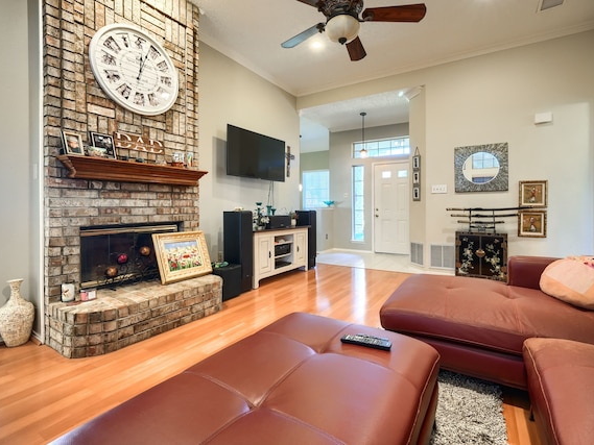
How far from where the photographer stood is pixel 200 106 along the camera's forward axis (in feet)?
11.8

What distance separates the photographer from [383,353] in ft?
3.73

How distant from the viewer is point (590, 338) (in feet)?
4.18

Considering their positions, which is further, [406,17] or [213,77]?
[213,77]

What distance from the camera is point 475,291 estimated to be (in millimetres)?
1822

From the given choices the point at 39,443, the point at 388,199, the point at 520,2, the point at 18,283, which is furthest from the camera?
the point at 388,199

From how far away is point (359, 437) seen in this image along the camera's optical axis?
72 centimetres

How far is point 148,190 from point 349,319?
7.20 feet

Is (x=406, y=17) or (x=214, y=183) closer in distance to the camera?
(x=406, y=17)

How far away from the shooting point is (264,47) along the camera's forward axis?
3863mm

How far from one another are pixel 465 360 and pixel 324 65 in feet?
13.8

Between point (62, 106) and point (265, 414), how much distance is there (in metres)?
2.55

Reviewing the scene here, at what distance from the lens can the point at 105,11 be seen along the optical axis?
7.97ft

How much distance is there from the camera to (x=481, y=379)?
5.10 feet

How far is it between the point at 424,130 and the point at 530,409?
3840 mm

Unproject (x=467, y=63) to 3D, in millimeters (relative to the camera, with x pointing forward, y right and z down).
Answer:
(3918, 2394, -2239)

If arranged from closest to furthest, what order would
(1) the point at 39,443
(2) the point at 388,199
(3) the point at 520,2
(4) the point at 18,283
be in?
(1) the point at 39,443, (4) the point at 18,283, (3) the point at 520,2, (2) the point at 388,199

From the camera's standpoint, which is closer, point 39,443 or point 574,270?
point 39,443

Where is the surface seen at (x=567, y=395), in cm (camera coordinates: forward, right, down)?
(86, 85, 55)

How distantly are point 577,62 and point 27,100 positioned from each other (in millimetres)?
5609

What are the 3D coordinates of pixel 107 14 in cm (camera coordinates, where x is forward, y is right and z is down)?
(244, -155, -171)

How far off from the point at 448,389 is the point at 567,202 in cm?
336

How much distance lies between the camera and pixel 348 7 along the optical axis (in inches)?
84.8
